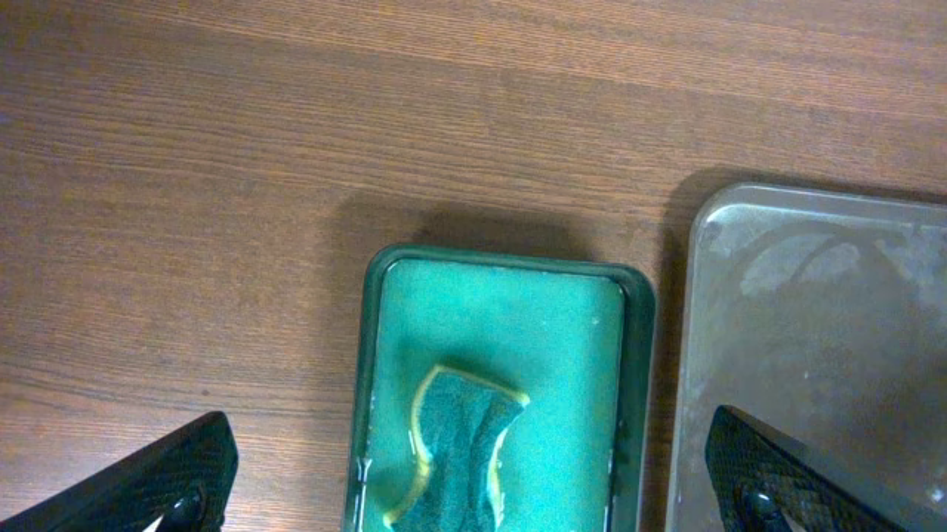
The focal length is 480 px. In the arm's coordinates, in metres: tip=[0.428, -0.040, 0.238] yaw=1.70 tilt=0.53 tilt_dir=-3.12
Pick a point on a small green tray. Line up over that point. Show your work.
Small green tray: pixel (626, 452)
Where the gripper would land: (450, 340)
Offset right in the picture ≈ 0.120 m
Offset up in the picture ≈ -0.075 m
Picture right, in the arm's axes = (cos(yaw), sin(yaw)) = (cos(1.70), sin(1.70)) = (-0.129, 0.992)
Picture up, in the arm's axes = (-sin(yaw), cos(yaw)) = (-0.992, -0.129)
Move = offset right × picture right + offset up × picture up = 0.120 × (-0.129, 0.992) + (-0.075) × (-0.992, -0.129) = (0.059, 0.129) m
Target = tip + move = (0.428, -0.040) + (0.059, 0.129) = (0.487, 0.089) m
Length of the move = √(0.059² + 0.129²) = 0.142 m
Lined up to begin with (within 0.02 m)? 0.142 ≥ 0.02, so no
